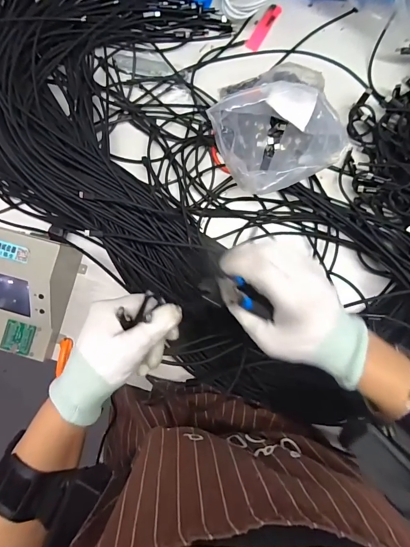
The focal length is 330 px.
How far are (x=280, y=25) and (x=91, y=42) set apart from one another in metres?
0.29

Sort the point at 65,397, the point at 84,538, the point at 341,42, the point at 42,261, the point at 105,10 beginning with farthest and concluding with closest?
the point at 341,42
the point at 105,10
the point at 42,261
the point at 65,397
the point at 84,538

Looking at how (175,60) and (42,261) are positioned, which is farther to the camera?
(175,60)

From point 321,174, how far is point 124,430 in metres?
0.45

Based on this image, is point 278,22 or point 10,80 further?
point 278,22

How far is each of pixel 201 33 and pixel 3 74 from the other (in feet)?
0.96

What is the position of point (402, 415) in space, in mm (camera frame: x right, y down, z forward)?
(152, 108, 273)

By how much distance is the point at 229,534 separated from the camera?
17.2 centimetres

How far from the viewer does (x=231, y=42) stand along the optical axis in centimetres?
47.7

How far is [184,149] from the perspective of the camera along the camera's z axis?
0.47 meters

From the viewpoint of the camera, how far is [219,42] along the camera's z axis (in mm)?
477

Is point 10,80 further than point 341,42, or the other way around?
point 341,42

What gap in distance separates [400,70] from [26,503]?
2.182 feet

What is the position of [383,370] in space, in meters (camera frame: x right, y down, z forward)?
(0.144, 0.077, 0.283)

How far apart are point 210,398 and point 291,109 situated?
366 mm

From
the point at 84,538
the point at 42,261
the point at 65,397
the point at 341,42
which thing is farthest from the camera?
the point at 341,42

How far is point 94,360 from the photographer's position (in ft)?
0.86

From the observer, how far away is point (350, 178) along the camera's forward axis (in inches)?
18.40

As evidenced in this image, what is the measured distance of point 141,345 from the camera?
26.2cm

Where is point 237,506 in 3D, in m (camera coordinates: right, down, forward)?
(0.017, 0.123, 0.191)

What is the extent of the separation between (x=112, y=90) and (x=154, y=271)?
282 millimetres

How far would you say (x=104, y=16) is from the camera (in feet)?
1.44

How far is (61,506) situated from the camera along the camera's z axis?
26.5 cm
